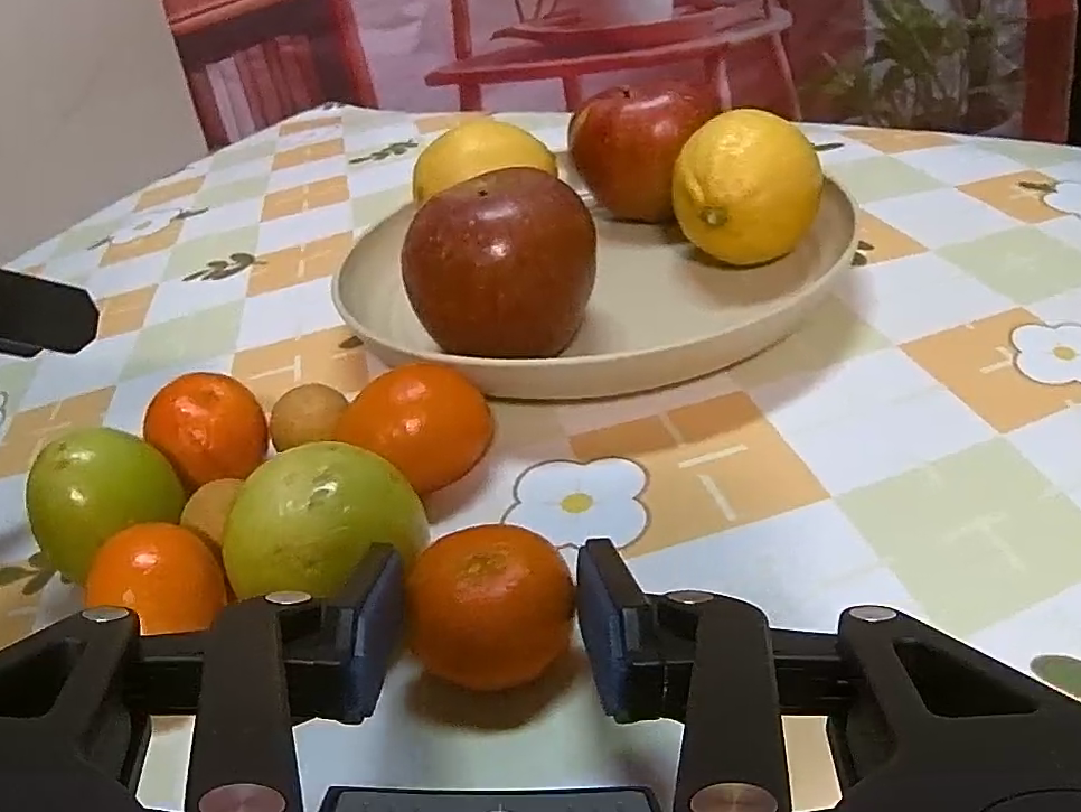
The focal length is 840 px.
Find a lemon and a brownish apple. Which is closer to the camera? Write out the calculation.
Lemon: pixel (749, 169), depth ~ 27.0 cm
Brownish apple: pixel (500, 255), depth ~ 24.0 cm
Comparison: 24.0 < 27.0
Closer to the camera: brownish apple
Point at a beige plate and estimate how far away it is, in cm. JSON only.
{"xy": [655, 291], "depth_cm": 30.0}
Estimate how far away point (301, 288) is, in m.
0.38
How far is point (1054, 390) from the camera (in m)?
0.21
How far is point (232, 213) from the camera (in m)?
0.51
